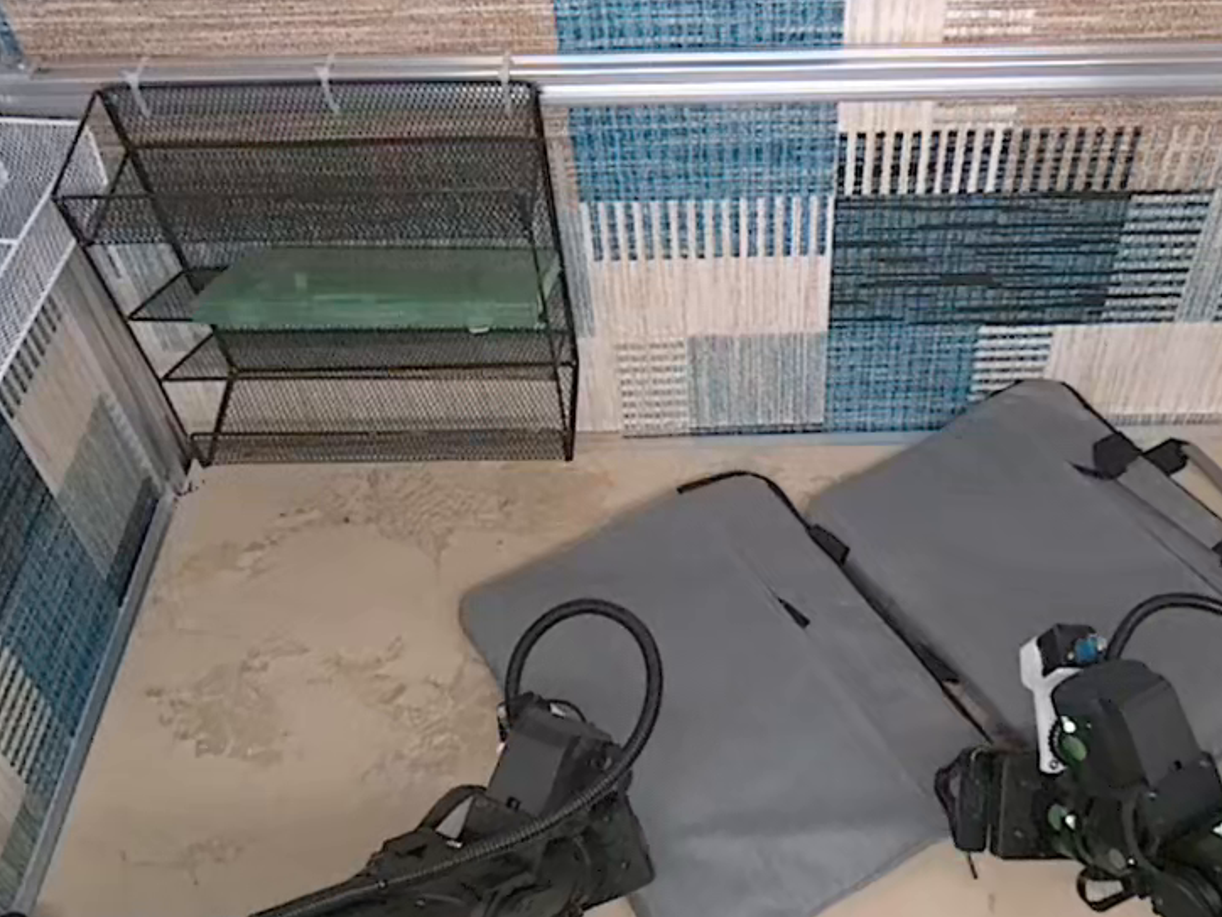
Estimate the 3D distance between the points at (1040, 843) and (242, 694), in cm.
65.7
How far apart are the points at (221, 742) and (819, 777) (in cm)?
48.4
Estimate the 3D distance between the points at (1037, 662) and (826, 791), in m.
0.21
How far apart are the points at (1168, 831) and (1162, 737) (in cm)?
5.0
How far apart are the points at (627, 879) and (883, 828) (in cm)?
19.5
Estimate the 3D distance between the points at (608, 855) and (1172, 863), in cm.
35.9
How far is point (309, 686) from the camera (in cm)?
106.6
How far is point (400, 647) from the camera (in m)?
1.09
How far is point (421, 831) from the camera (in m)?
0.72
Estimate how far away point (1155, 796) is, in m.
0.68
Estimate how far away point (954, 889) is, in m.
0.95
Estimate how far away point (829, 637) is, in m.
1.04
